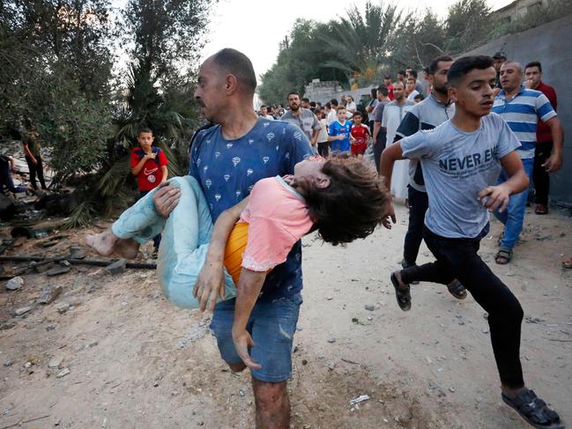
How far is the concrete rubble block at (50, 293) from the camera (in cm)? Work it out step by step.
Edge pixels: (39, 304), (60, 285)
Actual size ≈ 33.2 cm
Size in pixels = √((60 − 39)² + (304 − 285)²) = 28 px
Focal length ≈ 370 px
Distance = focal length × actual size / size in pixels = 370 × 33.2 / 28 = 438.7 cm
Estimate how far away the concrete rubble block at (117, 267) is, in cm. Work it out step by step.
Edge pixels: (106, 272), (126, 261)
Actual size ≈ 29.6 cm
Size in pixels = √((126 − 106)² + (272 − 261)²) = 23 px
Distance = focal length × actual size / size in pixels = 370 × 29.6 / 23 = 476.2 cm
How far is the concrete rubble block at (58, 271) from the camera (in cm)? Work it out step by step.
Edge pixels: (45, 274), (70, 267)
Actual size ≈ 34.6 cm
Size in pixels = √((70 − 45)² + (274 − 267)²) = 26 px
Distance = focal length × actual size / size in pixels = 370 × 34.6 / 26 = 492.4 cm
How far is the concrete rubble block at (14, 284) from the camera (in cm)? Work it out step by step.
Edge pixels: (6, 283), (24, 283)
Actual size ≈ 21.9 cm
Size in pixels = 24 − 6 = 18 px
Distance = focal length × actual size / size in pixels = 370 × 21.9 / 18 = 450.2 cm
